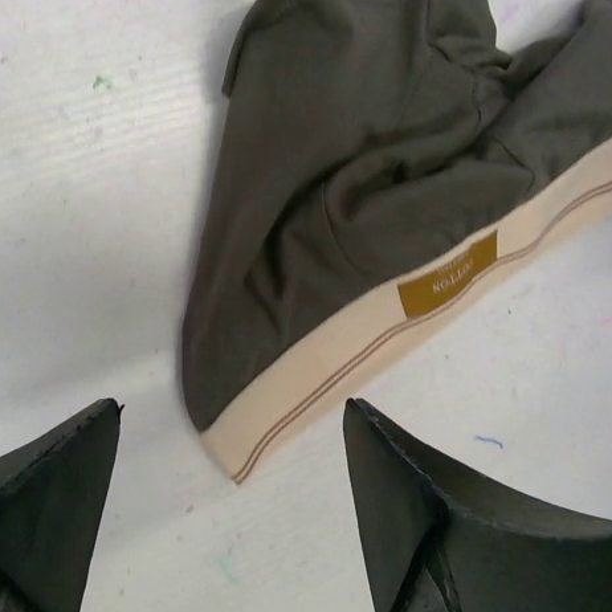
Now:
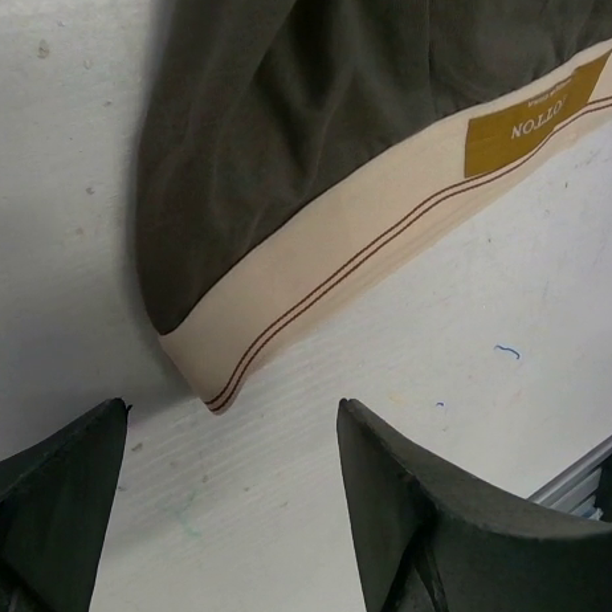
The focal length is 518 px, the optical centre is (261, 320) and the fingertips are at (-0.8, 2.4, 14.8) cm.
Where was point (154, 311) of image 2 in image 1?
[194, 419]
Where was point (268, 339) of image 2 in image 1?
[274, 435]
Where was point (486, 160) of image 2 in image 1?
[420, 306]
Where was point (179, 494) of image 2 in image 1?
[220, 547]
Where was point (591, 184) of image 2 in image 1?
[534, 308]
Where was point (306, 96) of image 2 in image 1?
[273, 291]
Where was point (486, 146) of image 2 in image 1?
[417, 298]
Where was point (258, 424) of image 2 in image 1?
[277, 496]
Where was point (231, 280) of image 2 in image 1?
[241, 398]
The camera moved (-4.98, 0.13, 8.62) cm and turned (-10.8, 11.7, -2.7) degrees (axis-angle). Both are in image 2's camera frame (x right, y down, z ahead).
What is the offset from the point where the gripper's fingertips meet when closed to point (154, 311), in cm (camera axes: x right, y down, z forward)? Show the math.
In image 1: (194, 419)
Lens distortion: small
Without the rotation = (194, 419) rotated by (10.8, -11.7, 2.7) degrees = (81, 316)
Disparity in x = 81 − 154 = -73 px
Pixels from centre = 81 − 261 = -180 px
Depth = (focal length × move right − pixels from centre × move ahead) / disparity = (518 × (-4.98) − (-180) × 8.62) / (-73) = (-2579.64 − (-1551.6)) / (-73) = -1028.04 / (-73) = 14.1 cm
Right of the camera = (x − centre x) × depth / focal length = (154 − 261) × 14.1 / 518 = -2.9 cm
Down from the camera = (y − centre y) × depth / focal length = (311 − 320) × 14.1 / 518 = -0.2 cm
Offset = (right, down, depth) − fingertips = (-2.9, -0.2, 14.1) − (-0.8, 2.4, 14.8) = (-2.1, -2.6, -0.7) cm
Between the fingers? no
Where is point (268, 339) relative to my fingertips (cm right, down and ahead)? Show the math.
In image 1: (274, 435)
Lens distortion: small
Without the rotation = (274, 435) rotated by (10.8, -11.7, 2.7) degrees = (165, 334)
Disparity in x = 165 − 268 = -103 px
Pixels from centre = 165 − 261 = -96 px
Depth = (focal length × move right − pixels from centre × move ahead) / disparity = (518 × (-4.98) − (-96) × 8.62) / (-103) = (-2579.64 − (-827.52)) / (-103) = -1752.12 / (-103) = 17.0 cm
Right of the camera = (x − centre x) × depth / focal length = (268 − 261) × 17.0 / 518 = 0.2 cm
Down from the camera = (y − centre y) × depth / focal length = (339 − 320) × 17.0 / 518 = 0.6 cm
Offset = (right, down, depth) − fingertips = (0.2, 0.6, 17.0) − (-0.8, 2.4, 14.8) = (1.0, -1.8, 2.2) cm
Between the fingers? no
